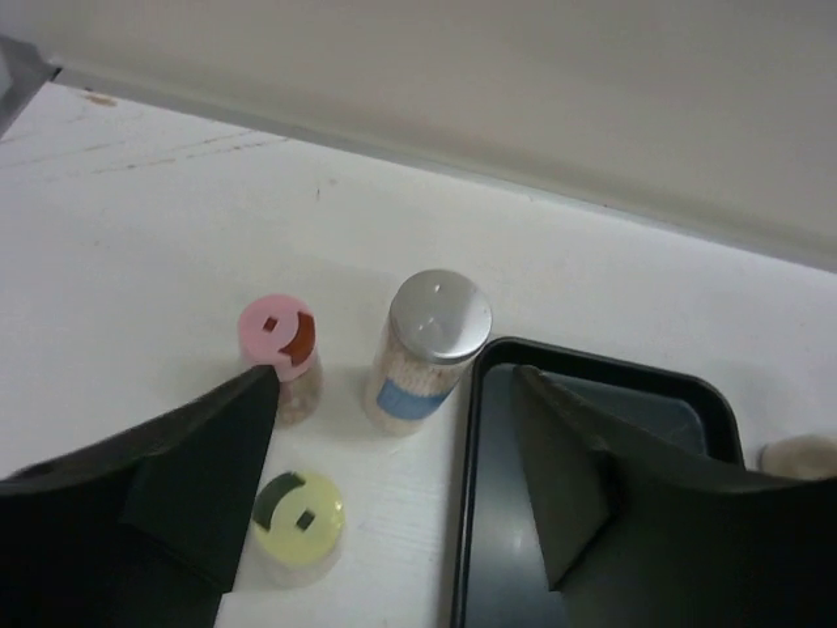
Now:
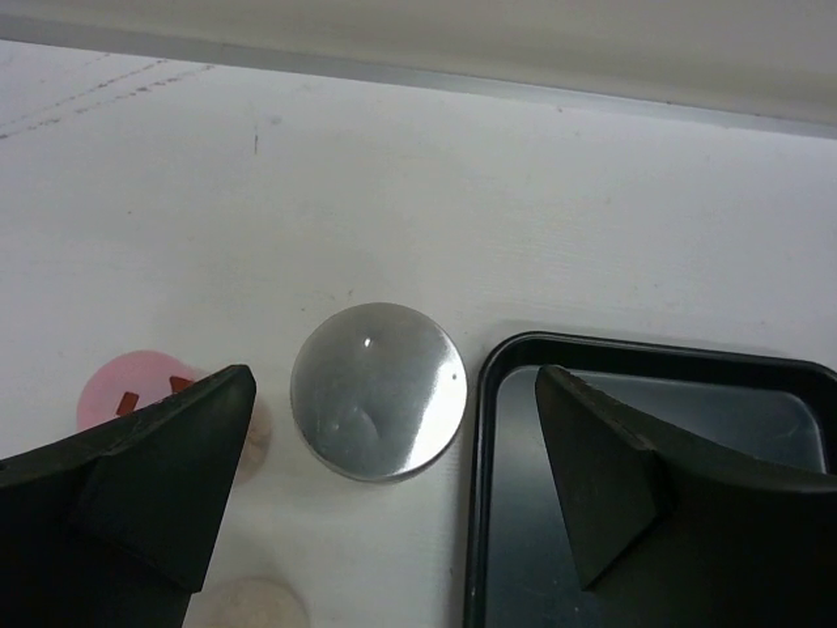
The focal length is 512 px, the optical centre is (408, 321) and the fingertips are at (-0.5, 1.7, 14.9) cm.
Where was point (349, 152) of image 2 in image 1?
[385, 209]
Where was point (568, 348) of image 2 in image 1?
[533, 352]
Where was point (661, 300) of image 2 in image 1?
[597, 330]
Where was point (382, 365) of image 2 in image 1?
[446, 301]
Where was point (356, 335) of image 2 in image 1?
[432, 284]
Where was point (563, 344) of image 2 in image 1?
[530, 349]
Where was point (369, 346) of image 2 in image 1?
[439, 290]
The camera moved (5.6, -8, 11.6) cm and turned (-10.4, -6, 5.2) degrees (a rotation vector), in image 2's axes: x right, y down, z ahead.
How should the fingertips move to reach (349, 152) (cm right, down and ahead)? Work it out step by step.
Match in image 1: (385, 209)
Lens distortion: small
Without the rotation = (385, 209) rotated by (10.4, 6, -5.2) degrees = (424, 107)
Shift in x = 424 - 349 = 75 px
Pixels from centre = 424 - 408 = 16 px
Depth = (focal length * move right - pixels from centre * move ahead) / shift = (512 * 5.6 - 16 * 11.6) / 75 = (2867.2 - 185.6) / 75 = 2681.6 / 75 = 35.8 cm
Right of the camera = (x - centre x) * depth / focal length = (349 - 408) * 35.8 / 512 = -4.1 cm
Down from the camera = (y - centre y) * depth / focal length = (152 - 321) * 35.8 / 512 = -11.8 cm
Offset = (right, down, depth) - fingertips = (-4.1, -11.8, 35.8) - (-0.5, 1.7, 14.9) = (-3.6, -13.5, 20.9) cm
Between the fingers? no
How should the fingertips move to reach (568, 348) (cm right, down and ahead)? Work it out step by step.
Match in image 1: (533, 352)
Lens distortion: small
Without the rotation = (533, 352) rotated by (10.4, 6, -5.2) degrees = (591, 244)
Shift in y = 244 - 348 = -104 px
Pixels from centre = 244 - 321 = -77 px
Depth = (focal length * move down - pixels from centre * move ahead) / shift = (512 * (-8) - (-77) * 11.6) / (-104) = (-4096 - (-893.2)) / (-104) = -3202.8 / (-104) = 30.8 cm
Right of the camera = (x - centre x) * depth / focal length = (568 - 408) * 30.8 / 512 = 9.6 cm
Down from the camera = (y - centre y) * depth / focal length = (348 - 321) * 30.8 / 512 = 1.6 cm
Offset = (right, down, depth) - fingertips = (9.6, 1.6, 30.8) - (-0.5, 1.7, 14.9) = (10.1, -0.1, 15.9) cm
Between the fingers? no
